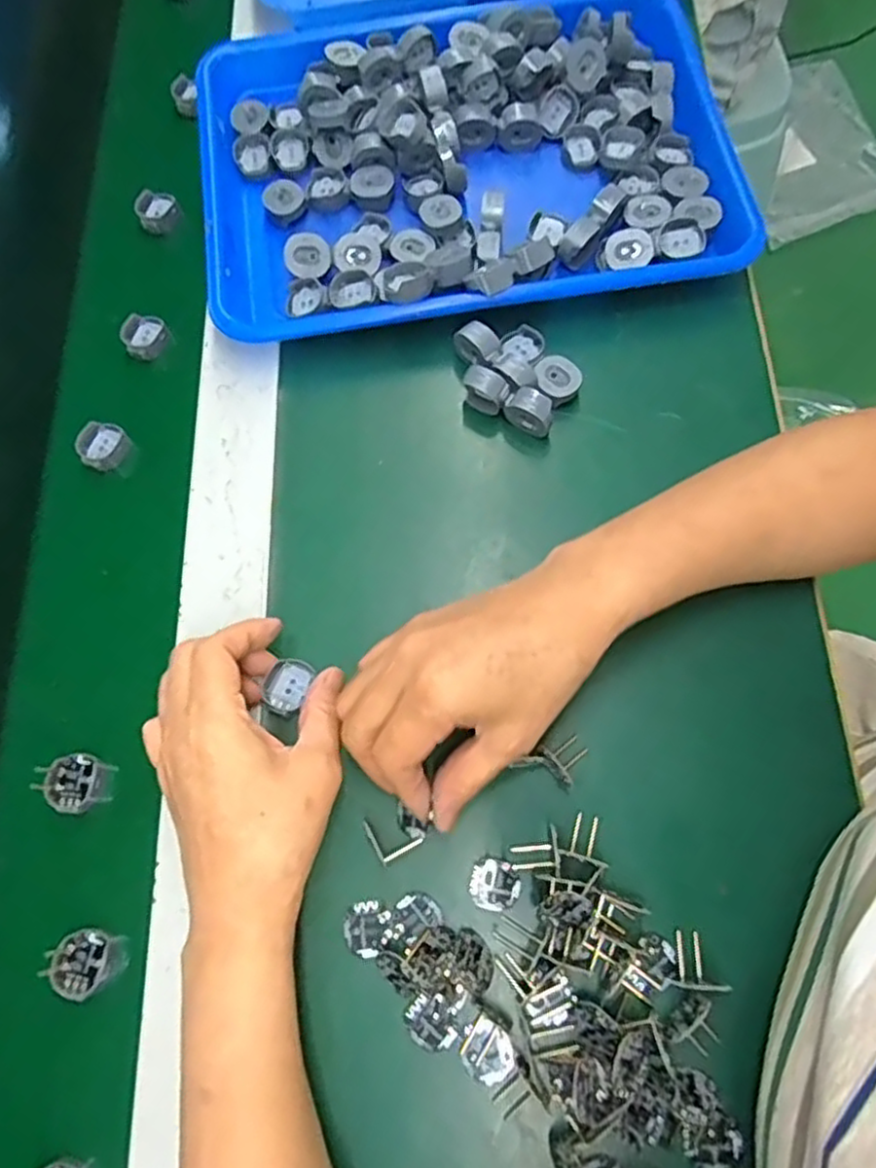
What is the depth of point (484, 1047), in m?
0.308
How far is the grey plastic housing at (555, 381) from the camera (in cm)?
41.7
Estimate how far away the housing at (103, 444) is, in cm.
43.2
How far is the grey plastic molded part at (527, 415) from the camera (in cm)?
40.5
